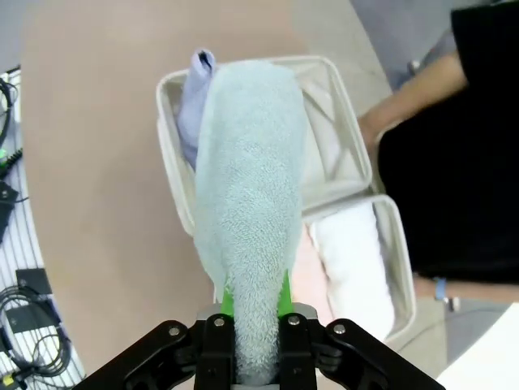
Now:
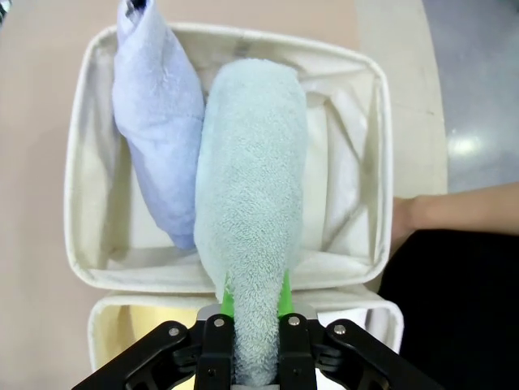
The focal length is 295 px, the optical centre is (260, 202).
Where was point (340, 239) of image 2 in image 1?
[338, 174]
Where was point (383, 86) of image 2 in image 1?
[335, 72]
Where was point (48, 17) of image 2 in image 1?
[66, 79]
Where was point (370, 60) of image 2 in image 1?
[321, 57]
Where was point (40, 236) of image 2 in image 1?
[125, 245]
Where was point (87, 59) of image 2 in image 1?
[159, 99]
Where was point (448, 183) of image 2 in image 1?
hidden
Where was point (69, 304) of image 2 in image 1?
[163, 290]
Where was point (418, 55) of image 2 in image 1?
[347, 26]
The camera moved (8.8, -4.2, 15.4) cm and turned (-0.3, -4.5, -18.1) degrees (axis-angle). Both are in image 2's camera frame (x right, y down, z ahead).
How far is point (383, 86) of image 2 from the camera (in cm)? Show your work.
In image 1: (335, 72)
Lens distortion: too large to triangulate
Depth by eye: about 26.1 cm
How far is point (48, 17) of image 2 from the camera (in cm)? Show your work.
In image 1: (66, 79)
Lens distortion: too large to triangulate
Depth by eye: about 30.1 cm
